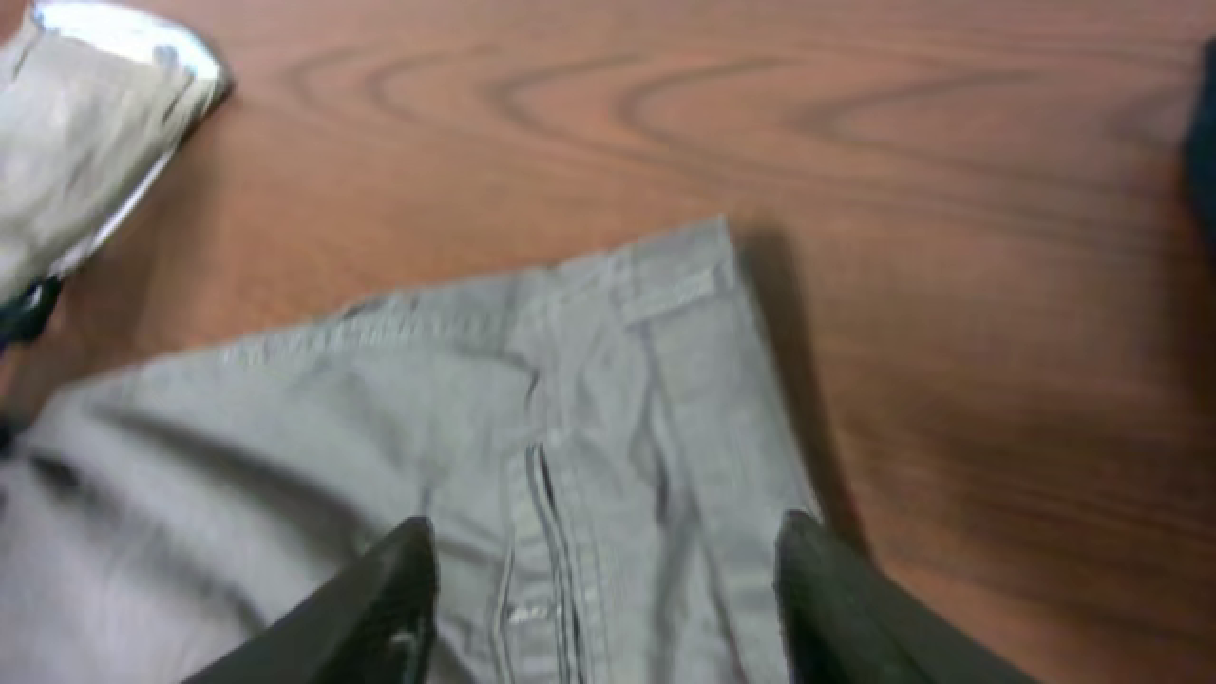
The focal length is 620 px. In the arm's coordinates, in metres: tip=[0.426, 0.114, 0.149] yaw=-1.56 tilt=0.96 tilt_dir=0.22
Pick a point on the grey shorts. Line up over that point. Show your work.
Grey shorts: pixel (538, 405)
Spot straight below the gripper: (716, 623)
Error right in the picture ≈ -0.068 m
Error up in the picture ≈ 0.087 m
Picture right, in the arm's axes = (cos(yaw), sin(yaw)) = (cos(-1.56), sin(-1.56)) = (0.011, -1.000)
Picture up, in the arm's axes = (-sin(yaw), cos(yaw)) = (1.000, 0.011)
Move = error right · picture right + error up · picture up = -0.068 · (0.011, -1.000) + 0.087 · (1.000, 0.011) = (0.086, 0.069) m
Target = tip + move = (0.426, 0.114) + (0.086, 0.069) = (0.512, 0.183) m
Distance to move = √(0.086² + 0.069²) = 0.110 m
Lined up already (within 0.02 m)? 0.110 ≥ 0.02, so no
